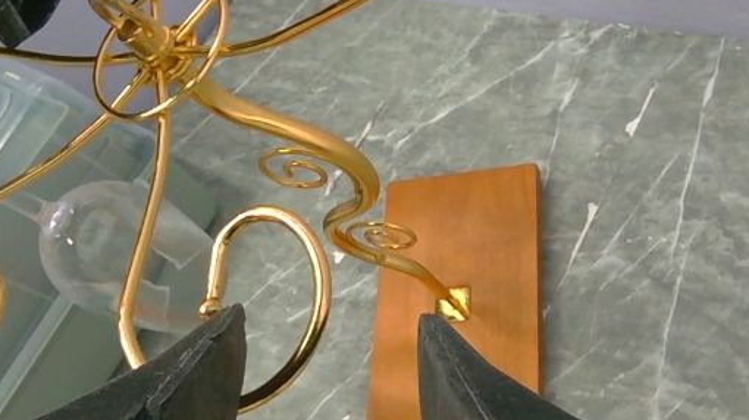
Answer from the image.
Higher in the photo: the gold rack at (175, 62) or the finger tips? the gold rack at (175, 62)
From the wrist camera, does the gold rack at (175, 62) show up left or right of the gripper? left
